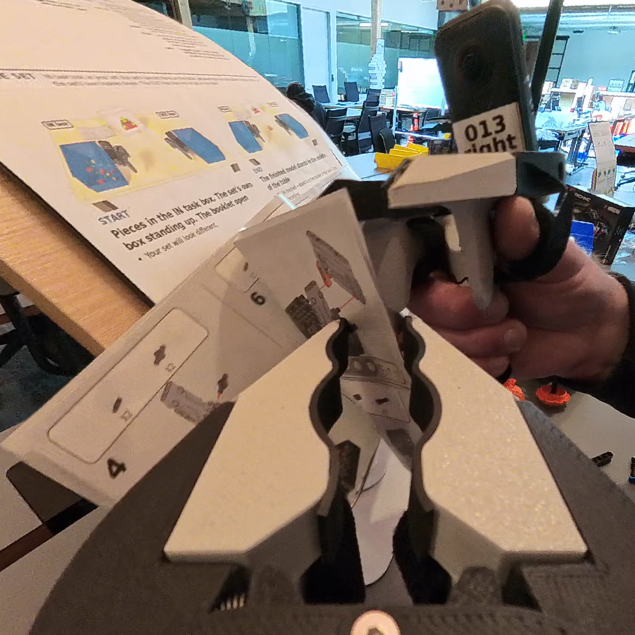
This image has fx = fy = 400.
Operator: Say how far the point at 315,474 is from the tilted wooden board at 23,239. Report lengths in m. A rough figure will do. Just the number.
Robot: 0.16
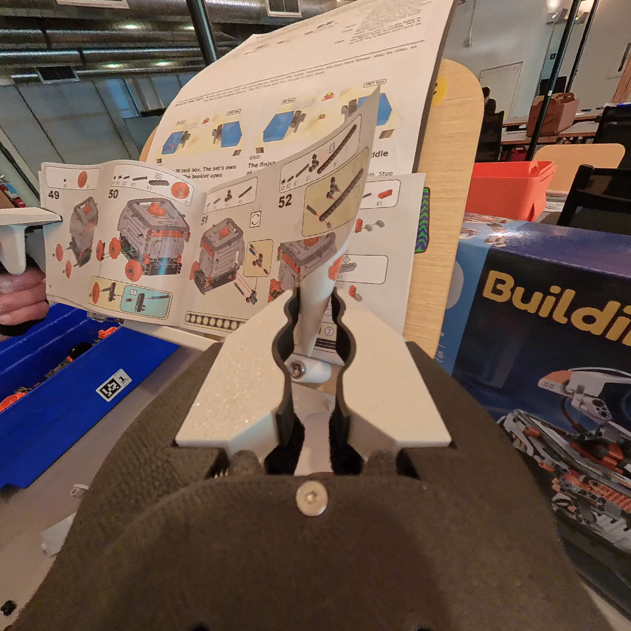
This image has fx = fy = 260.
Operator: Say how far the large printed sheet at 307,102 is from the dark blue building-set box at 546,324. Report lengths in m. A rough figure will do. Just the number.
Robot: 0.23
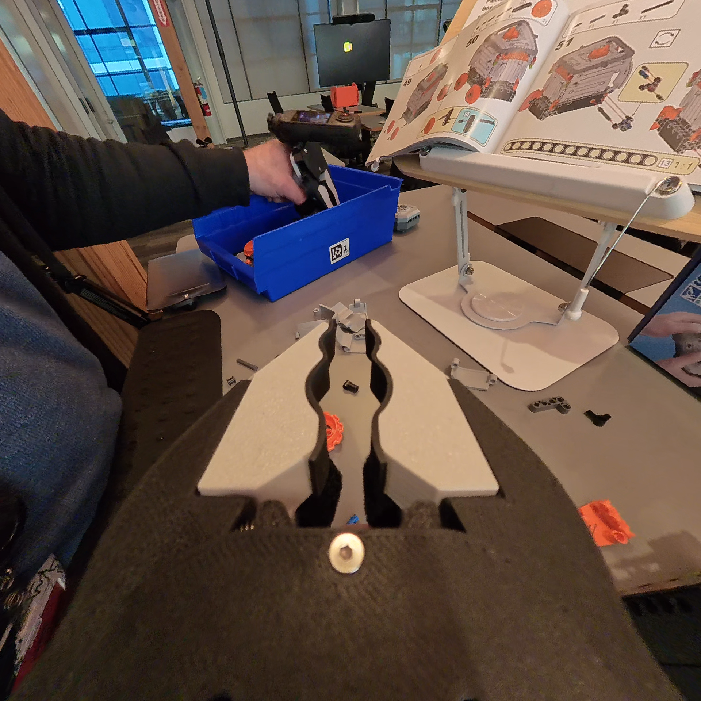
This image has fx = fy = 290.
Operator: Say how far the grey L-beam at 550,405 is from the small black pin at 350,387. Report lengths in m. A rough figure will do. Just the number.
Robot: 0.19
